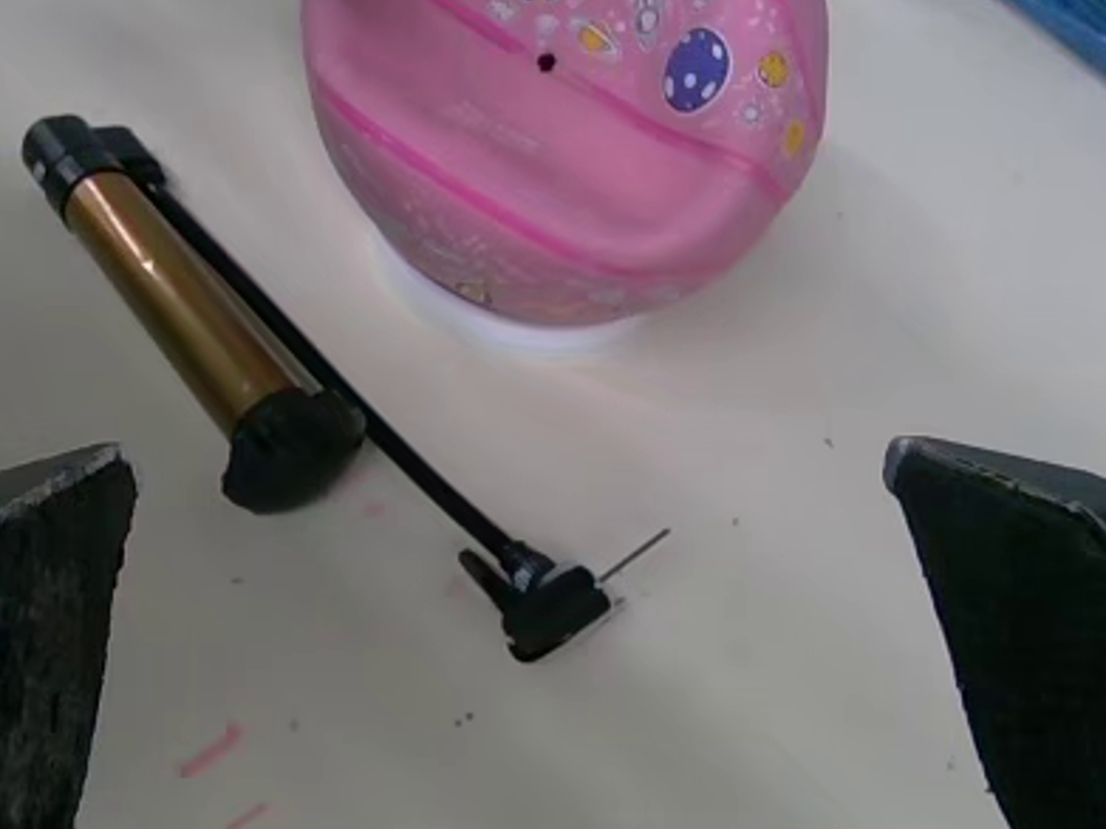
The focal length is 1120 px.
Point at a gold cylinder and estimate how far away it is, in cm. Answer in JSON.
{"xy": [210, 343], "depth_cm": 35.1}
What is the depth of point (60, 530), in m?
0.09
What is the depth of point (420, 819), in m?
0.29
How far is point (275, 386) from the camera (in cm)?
33.6
